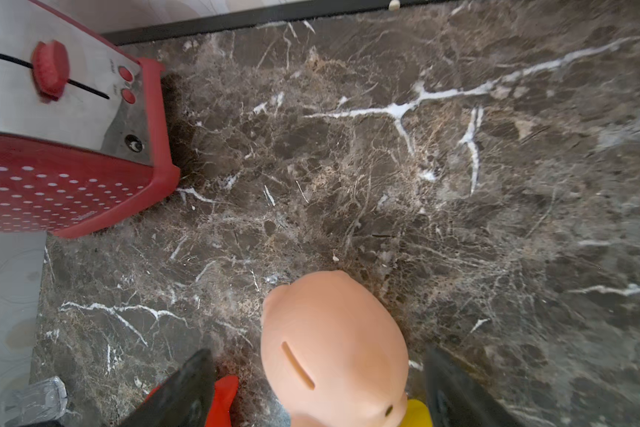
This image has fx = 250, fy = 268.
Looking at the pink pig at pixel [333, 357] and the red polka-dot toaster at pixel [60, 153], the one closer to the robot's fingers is the pink pig.
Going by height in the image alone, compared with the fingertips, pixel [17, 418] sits lower.
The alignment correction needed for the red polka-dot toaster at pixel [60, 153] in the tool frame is 23.6 cm left and 3.8 cm up.
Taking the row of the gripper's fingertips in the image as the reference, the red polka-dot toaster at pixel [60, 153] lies above it.
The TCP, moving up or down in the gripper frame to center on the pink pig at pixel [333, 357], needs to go 5.2 cm down.
